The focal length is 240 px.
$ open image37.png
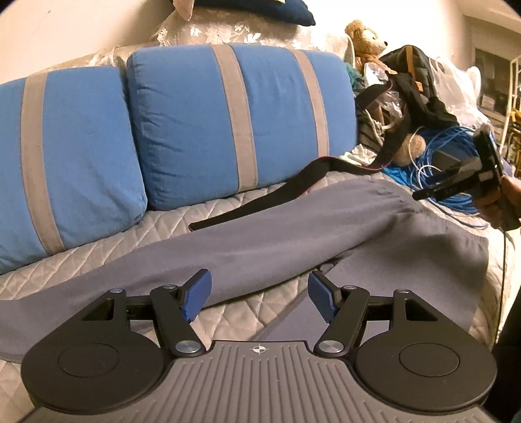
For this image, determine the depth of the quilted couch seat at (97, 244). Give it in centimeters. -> 35.4
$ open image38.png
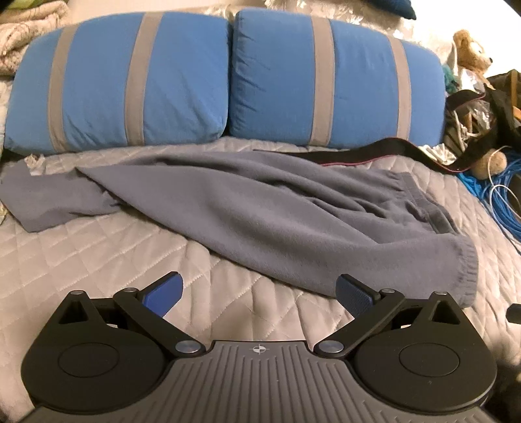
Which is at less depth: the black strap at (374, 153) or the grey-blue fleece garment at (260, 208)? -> grey-blue fleece garment
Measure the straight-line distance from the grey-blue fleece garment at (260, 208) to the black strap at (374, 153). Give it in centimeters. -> 34.5
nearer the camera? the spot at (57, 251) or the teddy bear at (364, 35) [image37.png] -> spot at (57, 251)
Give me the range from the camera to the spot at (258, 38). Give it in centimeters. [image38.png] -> 39.6
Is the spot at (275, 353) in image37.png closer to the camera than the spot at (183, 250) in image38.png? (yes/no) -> Yes
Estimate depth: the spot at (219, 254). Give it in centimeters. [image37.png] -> 31.9
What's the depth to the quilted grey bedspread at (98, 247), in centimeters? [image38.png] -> 21.8
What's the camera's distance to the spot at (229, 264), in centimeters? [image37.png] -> 29.7
